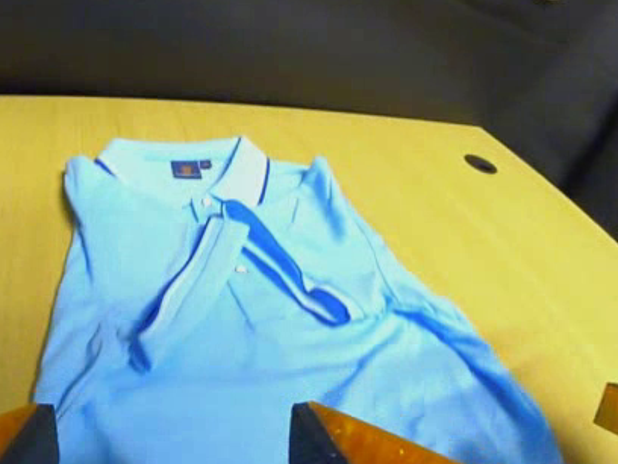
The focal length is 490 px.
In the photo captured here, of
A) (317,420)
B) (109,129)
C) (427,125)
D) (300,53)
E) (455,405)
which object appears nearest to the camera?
(317,420)

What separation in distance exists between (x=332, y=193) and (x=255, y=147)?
100mm

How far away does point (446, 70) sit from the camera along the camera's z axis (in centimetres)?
64.6

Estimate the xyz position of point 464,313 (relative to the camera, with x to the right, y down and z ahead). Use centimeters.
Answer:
(13.3, 7.7, 39.0)

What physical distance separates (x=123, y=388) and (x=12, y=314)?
3.47 inches

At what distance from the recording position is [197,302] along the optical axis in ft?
0.98

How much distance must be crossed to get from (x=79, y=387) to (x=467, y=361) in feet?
0.86

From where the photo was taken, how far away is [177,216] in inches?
14.55

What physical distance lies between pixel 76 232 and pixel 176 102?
29.0 centimetres

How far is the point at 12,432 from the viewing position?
102 mm

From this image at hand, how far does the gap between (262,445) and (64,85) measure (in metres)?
0.46

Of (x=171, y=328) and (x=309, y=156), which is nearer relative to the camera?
(x=171, y=328)

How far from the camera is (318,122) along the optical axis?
0.61 meters

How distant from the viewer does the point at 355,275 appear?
14.62 inches

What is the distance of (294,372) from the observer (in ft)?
0.94

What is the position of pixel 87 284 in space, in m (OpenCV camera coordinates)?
(-0.138, 0.040, 0.280)

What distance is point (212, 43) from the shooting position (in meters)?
0.49

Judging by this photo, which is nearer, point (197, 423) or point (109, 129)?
point (197, 423)

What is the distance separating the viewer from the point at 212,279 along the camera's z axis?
1.047ft

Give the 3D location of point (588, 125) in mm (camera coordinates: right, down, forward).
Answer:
(556, -209, 806)

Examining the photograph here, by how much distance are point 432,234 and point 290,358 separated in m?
0.24

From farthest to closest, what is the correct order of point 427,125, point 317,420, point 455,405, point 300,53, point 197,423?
point 427,125 → point 300,53 → point 455,405 → point 197,423 → point 317,420
